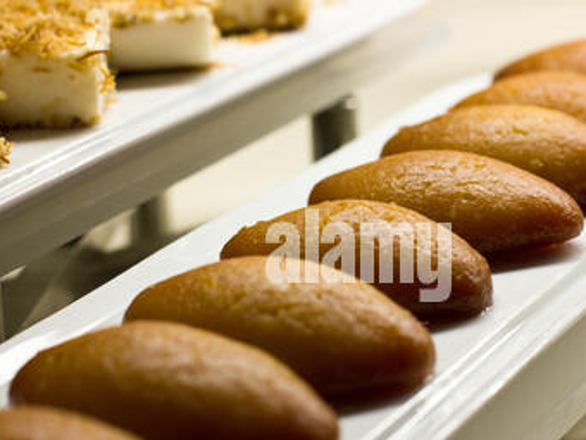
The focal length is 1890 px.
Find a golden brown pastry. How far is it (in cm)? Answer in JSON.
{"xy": [190, 397], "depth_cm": 46.5}
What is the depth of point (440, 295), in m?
0.552
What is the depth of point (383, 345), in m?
0.504
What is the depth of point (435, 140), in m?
0.660
